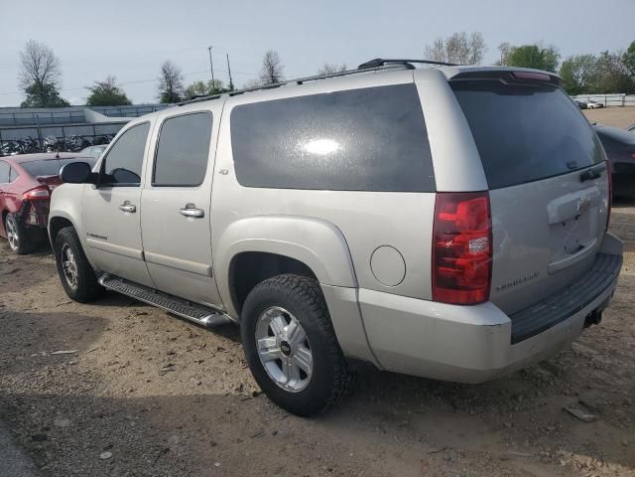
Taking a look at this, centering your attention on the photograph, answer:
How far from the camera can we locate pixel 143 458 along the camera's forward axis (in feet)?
9.54

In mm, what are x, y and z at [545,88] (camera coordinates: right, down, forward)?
(1345, -882, 3172)

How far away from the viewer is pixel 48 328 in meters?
5.00

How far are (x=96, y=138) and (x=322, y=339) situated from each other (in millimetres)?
35022

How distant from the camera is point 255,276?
362cm

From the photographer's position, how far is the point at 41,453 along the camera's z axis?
297 cm

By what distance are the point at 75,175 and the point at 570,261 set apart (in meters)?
3.92

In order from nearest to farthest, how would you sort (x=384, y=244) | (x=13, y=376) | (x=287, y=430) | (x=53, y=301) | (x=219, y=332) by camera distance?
(x=384, y=244) → (x=287, y=430) → (x=13, y=376) → (x=219, y=332) → (x=53, y=301)

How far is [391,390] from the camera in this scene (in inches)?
138

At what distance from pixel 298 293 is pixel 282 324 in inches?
12.2

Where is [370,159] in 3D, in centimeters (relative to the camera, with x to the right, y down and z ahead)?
(27, -40, 271)

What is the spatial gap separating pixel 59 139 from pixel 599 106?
59899 mm

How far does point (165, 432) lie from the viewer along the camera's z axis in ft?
10.3

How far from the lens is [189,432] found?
315 cm

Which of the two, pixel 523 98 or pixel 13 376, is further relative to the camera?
pixel 13 376

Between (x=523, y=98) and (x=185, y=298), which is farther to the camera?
(x=185, y=298)

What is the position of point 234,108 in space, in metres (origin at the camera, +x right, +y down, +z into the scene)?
(-0.55, -0.86, 3.55)

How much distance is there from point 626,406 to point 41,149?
112ft

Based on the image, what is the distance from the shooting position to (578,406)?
3.18 m

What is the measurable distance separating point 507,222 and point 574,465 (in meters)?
1.29

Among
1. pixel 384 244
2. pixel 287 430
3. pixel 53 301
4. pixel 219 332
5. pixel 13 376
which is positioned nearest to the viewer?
pixel 384 244

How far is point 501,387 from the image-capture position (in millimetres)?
3439
